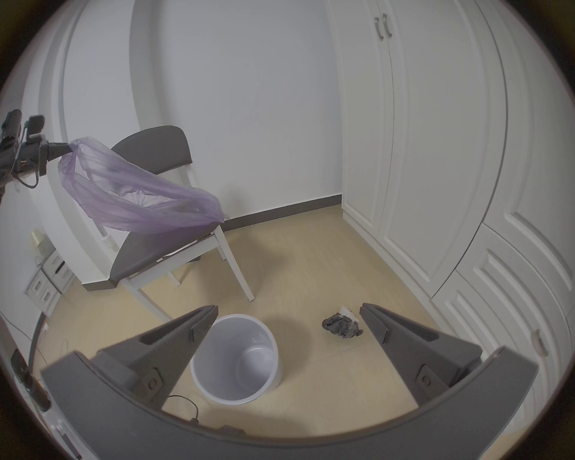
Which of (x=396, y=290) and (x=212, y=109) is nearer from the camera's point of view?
(x=396, y=290)

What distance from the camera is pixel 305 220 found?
3.867ft

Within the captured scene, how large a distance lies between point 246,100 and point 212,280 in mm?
1081

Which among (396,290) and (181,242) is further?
(396,290)

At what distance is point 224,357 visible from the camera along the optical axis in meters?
0.396

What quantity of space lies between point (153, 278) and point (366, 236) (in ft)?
3.369

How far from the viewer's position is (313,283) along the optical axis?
2.352 ft

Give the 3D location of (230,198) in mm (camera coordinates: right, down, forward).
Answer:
(-415, -230, 1075)

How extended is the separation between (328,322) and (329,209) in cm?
99.4

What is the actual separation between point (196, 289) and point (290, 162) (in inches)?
39.45

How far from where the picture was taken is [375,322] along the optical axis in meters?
0.076

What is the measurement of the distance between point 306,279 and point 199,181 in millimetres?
929

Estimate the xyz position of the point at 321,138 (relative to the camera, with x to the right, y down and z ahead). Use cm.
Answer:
(24.0, -64.2, 98.2)

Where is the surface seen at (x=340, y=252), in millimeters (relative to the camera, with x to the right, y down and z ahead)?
(304, 128, 854)

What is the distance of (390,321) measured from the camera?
6.5 cm

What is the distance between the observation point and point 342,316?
1.414ft

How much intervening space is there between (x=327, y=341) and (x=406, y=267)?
18.08 inches

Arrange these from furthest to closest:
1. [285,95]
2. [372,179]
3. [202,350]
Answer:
1. [285,95]
2. [372,179]
3. [202,350]

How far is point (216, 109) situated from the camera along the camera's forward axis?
741 millimetres

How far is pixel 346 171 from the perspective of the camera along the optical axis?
0.895 metres

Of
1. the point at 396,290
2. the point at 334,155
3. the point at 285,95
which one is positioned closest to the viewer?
the point at 396,290

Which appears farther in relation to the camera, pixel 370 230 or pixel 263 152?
pixel 263 152

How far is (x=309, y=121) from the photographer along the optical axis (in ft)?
2.948
